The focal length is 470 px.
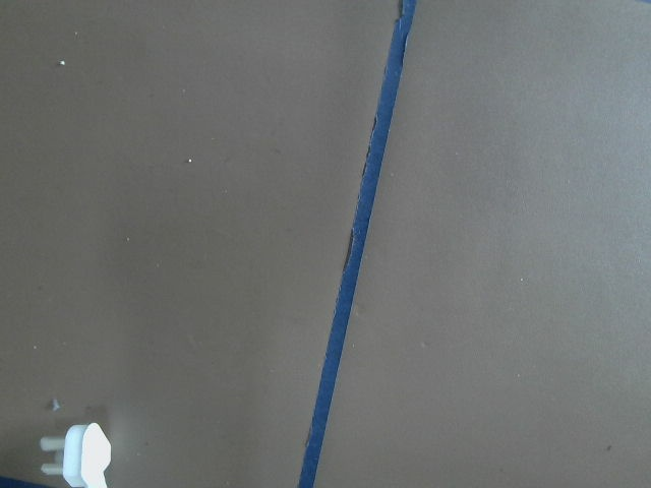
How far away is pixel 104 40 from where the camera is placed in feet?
0.963

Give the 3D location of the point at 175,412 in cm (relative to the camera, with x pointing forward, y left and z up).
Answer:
(31.6, 10.2, -11.4)

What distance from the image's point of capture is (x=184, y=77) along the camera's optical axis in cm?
29.5

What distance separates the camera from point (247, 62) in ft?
0.962

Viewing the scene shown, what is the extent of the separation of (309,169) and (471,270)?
0.123 meters

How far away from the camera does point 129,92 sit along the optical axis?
0.972ft

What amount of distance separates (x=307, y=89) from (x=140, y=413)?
0.240 metres

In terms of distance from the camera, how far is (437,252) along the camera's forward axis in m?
0.302

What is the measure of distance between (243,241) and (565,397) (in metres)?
0.235

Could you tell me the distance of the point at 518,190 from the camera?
0.298 m

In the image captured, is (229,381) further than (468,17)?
Yes

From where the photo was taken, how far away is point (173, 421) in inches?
12.46

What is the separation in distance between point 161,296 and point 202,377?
0.061 meters

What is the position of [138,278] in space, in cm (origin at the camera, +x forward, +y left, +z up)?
(30.7, 12.3, -2.3)

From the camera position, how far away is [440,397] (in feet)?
1.022

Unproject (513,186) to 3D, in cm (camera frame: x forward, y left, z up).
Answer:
(29.7, -11.8, 3.5)

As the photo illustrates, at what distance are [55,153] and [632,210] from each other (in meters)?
0.369

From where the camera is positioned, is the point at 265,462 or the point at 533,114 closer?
the point at 533,114

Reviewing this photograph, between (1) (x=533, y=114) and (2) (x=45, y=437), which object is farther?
(2) (x=45, y=437)

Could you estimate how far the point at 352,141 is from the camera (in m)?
0.297

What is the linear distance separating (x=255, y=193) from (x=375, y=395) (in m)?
0.155
